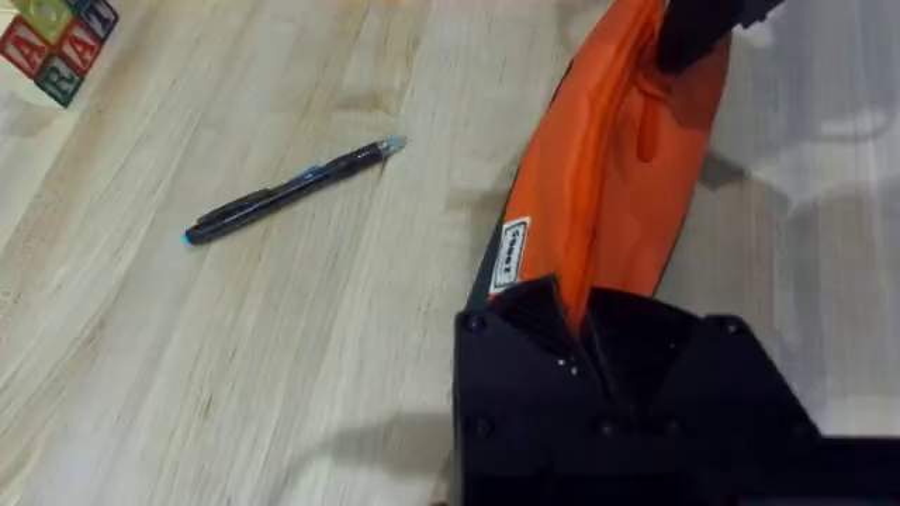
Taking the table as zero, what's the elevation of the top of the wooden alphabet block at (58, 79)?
2.7 centimetres

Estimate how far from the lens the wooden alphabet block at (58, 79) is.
35.5 centimetres

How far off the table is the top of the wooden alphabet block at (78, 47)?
2.7 centimetres

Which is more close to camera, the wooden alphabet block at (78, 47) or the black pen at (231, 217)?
the black pen

